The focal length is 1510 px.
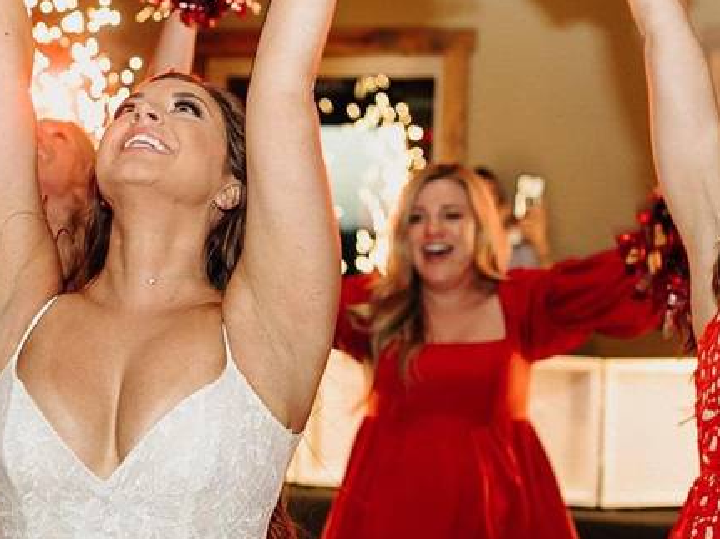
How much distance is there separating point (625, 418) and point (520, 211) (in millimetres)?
2132

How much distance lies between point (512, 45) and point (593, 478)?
2608mm

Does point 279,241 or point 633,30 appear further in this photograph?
point 633,30

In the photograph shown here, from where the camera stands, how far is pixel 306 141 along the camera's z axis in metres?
1.76

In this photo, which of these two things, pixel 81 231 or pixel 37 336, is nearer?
pixel 37 336

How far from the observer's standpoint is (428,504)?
3086 mm

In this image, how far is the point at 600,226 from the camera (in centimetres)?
621

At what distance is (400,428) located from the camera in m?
3.18

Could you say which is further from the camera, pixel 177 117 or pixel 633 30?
pixel 633 30

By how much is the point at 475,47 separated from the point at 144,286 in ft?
15.1

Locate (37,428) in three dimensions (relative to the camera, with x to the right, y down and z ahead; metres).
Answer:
(-0.38, 0.19, 1.75)

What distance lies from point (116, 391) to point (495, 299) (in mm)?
1576

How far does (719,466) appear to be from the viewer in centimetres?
225

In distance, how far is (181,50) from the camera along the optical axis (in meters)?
2.69

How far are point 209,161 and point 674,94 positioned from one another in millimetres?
755

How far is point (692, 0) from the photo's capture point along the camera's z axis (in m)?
6.12

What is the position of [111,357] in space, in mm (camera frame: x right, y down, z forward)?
(-302, 107, 1816)

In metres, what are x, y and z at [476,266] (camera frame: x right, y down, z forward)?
(0.25, -0.01, 3.25)

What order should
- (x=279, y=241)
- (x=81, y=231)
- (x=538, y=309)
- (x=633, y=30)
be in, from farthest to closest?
(x=633, y=30) → (x=538, y=309) → (x=81, y=231) → (x=279, y=241)

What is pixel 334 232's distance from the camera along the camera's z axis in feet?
5.90

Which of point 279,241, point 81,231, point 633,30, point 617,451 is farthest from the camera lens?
point 633,30

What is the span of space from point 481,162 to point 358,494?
3362 mm

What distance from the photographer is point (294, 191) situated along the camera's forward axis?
1.75m
